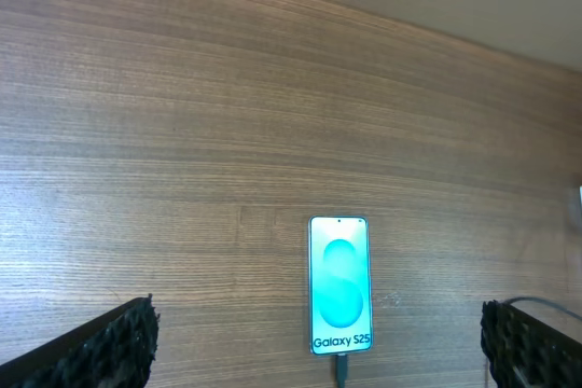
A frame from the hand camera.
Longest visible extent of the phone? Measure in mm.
145
